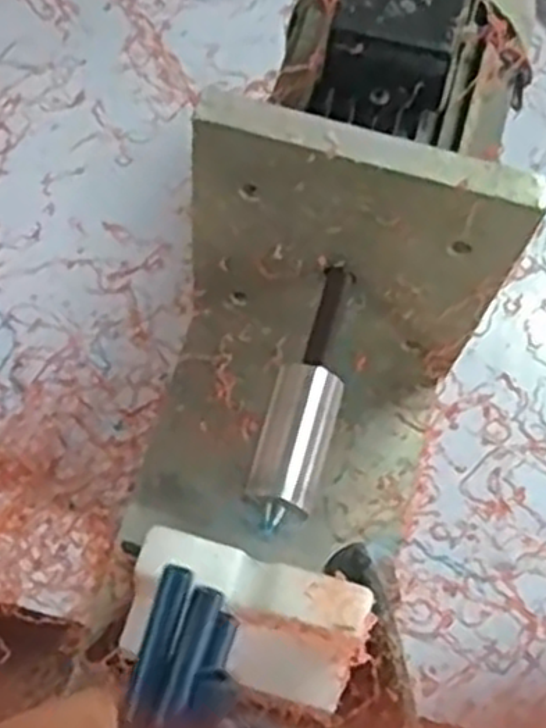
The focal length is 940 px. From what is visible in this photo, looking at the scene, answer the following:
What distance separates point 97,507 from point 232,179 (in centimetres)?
14.8

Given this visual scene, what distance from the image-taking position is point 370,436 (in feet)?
1.295

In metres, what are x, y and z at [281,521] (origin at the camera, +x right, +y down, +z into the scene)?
(0.003, 0.055, 0.317)

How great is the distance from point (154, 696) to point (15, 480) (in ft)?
0.444

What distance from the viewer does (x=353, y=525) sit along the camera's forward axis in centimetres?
37.7

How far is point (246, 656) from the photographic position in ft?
1.049

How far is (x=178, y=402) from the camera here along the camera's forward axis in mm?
393

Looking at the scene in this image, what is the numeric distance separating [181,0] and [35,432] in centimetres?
24.8

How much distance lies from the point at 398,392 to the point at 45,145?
20.8 cm

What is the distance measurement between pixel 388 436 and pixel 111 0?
0.273m

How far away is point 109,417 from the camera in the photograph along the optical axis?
0.402 meters

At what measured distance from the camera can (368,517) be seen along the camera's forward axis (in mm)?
380

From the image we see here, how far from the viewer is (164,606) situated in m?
0.289

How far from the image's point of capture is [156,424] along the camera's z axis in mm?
395

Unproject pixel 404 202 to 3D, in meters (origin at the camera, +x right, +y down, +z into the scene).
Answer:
(0.042, -0.051, 0.308)

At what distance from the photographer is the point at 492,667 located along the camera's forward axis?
14.58 inches

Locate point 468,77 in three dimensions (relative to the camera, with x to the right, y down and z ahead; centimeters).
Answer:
(7.1, -10.3, 35.4)

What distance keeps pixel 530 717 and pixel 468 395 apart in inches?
5.42
